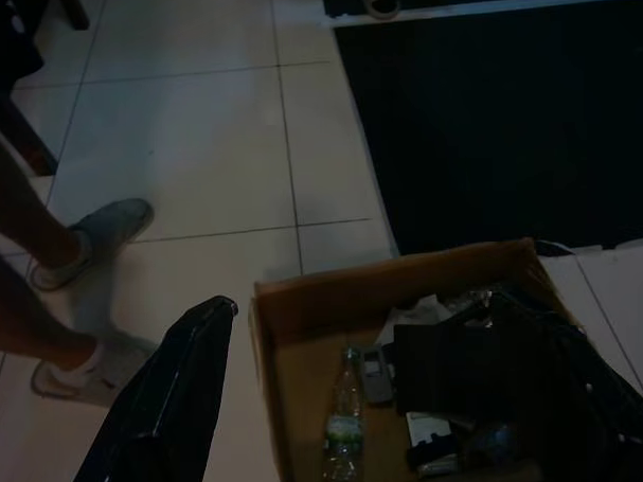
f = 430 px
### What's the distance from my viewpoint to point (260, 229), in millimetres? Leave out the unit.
920

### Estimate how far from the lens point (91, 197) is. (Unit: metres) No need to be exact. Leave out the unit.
0.96

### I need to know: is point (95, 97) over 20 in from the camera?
Yes.

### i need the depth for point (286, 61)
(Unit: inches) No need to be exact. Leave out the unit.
47

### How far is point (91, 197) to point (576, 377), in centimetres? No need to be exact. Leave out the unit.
106

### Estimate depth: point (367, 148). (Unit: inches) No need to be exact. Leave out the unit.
41

